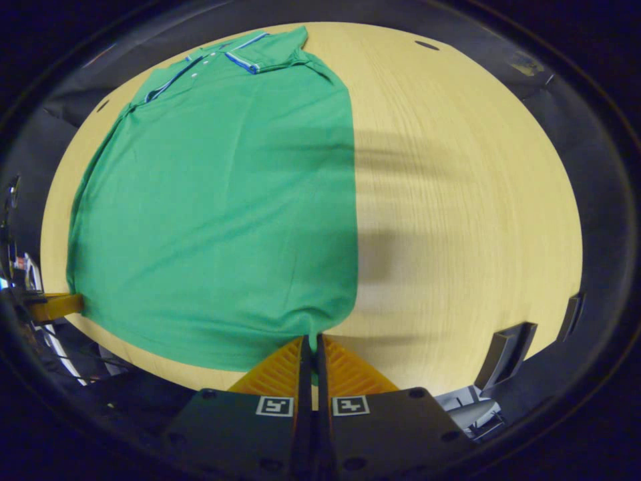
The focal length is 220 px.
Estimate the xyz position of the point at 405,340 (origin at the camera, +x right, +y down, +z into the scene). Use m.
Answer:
(0.061, 0.079, 0.128)

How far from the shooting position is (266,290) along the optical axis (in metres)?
0.130

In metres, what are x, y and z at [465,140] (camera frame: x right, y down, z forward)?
(0.138, -0.108, 0.148)

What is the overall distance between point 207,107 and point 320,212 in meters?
0.169

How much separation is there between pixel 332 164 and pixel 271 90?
113mm

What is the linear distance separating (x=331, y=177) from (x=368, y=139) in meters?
0.051

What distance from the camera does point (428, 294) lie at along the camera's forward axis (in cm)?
13.1

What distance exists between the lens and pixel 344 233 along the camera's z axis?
0.445 feet

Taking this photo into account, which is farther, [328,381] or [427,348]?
[427,348]

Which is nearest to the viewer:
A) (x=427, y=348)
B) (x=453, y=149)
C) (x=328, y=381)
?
(x=328, y=381)

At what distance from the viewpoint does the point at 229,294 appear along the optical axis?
0.429ft

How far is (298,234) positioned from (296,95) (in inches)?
5.67

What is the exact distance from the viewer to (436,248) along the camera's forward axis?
0.135m

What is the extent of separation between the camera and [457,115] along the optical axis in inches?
6.02

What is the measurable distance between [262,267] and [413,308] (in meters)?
0.106

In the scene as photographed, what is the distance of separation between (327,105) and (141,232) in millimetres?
201

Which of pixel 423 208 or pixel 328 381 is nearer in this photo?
pixel 328 381

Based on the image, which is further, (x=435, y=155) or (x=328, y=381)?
(x=435, y=155)

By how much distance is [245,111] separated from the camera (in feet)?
0.482

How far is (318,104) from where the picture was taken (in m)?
0.148

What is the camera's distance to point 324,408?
0.060 m

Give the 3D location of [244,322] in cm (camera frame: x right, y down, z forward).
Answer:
(-5.0, 6.2, 12.8)

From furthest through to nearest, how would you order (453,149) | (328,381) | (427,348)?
(453,149)
(427,348)
(328,381)
